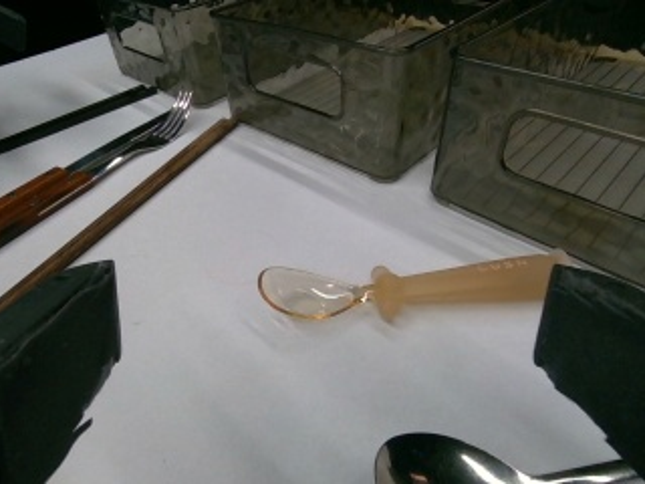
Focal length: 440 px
The spot at pixel 208,89 or the spot at pixel 33,67, farther from camera? Answer in a sentence.
=> The spot at pixel 33,67, it's more distant.
Tell me how far into the scene the spot at pixel 174,289 sits, measured from the camera. A rough figure will do. Tell me briefly.
=> Maybe 20 centimeters.
What's the camera depth reading for the spot at pixel 156,297? A rough figure will do. Answer in a sentence.
=> The spot at pixel 156,297 sits about 20 centimeters away.
How far is the spot at pixel 418,156 from where the picture was taken? A rough figure will do. Answer in a sentence.
=> It's 27 centimeters away.
What's the camera's distance to the spot at pixel 506,53? A rough figure will do. Tell me briefly.
=> Roughly 24 centimeters from the viewpoint.
